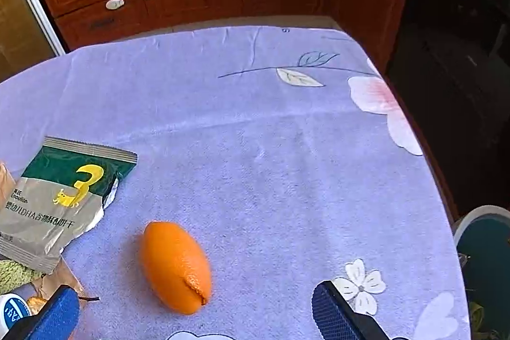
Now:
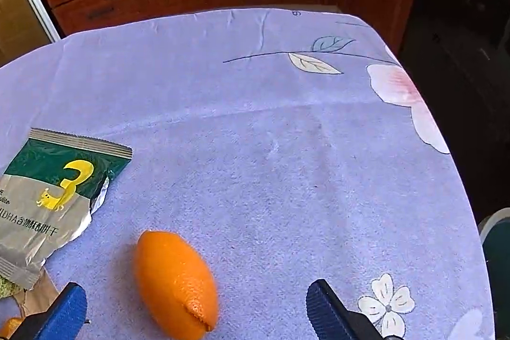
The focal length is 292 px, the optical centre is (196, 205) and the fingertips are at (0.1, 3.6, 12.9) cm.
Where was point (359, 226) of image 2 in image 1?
[334, 219]
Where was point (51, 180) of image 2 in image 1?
[65, 182]
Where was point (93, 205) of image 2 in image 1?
[104, 202]
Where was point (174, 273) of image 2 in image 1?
[175, 257]
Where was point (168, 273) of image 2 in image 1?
[170, 257]
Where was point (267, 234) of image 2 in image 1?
[253, 225]
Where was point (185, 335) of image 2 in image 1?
[184, 307]
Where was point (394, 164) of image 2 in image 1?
[368, 165]
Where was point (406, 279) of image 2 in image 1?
[378, 264]
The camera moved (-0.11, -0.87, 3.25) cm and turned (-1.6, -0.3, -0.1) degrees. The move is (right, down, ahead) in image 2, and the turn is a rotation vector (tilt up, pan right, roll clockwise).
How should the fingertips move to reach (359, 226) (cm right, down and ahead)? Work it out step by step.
Same point in image 1: (334, 219)
Lens distortion: too large to triangulate
Depth ≈ 15.9 cm
Right of the camera ≈ 10.1 cm
Down from the camera ≈ 1.3 cm
From the fingertips = (right, down, depth) − fingertips = (10.1, 1.3, 15.9) − (0.1, 3.6, 12.9) = (10.0, -2.3, 3.0) cm
Would the fingertips close on that exact spot? no
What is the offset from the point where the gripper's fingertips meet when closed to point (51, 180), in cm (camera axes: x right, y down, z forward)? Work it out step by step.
Same point in image 1: (65, 182)
Lens distortion: too large to triangulate
Depth ≈ 19.9 cm
Right of the camera ≈ -10.8 cm
Down from the camera ≈ -1.9 cm
From the fingertips = (right, down, depth) − fingertips = (-10.8, -1.9, 19.9) − (0.1, 3.6, 12.9) = (-10.9, -5.5, 7.0) cm
Would the fingertips close on that exact spot? no
